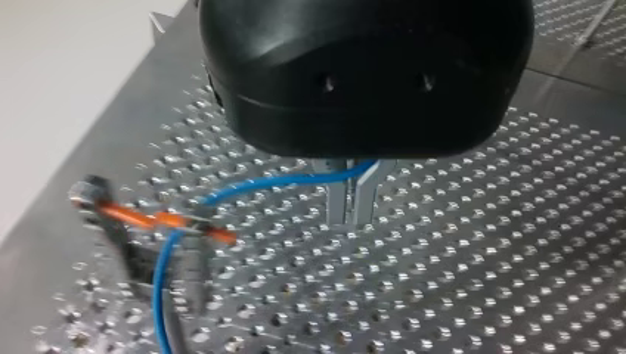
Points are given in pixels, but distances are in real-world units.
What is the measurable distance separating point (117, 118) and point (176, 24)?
123 mm

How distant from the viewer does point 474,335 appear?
0.933ft

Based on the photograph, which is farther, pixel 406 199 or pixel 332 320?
pixel 406 199

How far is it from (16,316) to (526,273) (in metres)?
0.322

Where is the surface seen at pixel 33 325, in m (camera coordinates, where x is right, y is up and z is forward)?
(-0.155, -0.076, 0.245)

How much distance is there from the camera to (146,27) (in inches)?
16.71

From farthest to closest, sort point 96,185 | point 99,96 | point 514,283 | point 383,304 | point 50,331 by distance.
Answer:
1. point 99,96
2. point 514,283
3. point 383,304
4. point 50,331
5. point 96,185

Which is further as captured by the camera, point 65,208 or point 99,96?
point 99,96

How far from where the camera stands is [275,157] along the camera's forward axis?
0.339 metres

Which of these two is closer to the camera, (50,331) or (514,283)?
(50,331)

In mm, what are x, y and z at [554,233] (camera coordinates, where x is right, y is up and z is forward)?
(181, -36, 343)

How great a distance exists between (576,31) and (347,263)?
0.419 metres

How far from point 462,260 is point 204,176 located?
0.627ft

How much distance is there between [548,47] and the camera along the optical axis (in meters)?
0.487

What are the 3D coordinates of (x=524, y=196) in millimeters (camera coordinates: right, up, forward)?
(165, -8, 357)

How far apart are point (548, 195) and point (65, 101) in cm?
39.1

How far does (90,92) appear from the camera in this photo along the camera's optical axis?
0.360 metres

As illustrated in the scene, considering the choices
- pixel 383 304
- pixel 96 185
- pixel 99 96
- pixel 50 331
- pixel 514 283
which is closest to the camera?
pixel 96 185

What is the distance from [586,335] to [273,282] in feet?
0.687

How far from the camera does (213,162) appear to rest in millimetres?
330

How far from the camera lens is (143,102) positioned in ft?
1.148

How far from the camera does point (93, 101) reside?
355mm

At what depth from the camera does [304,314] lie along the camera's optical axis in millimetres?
273
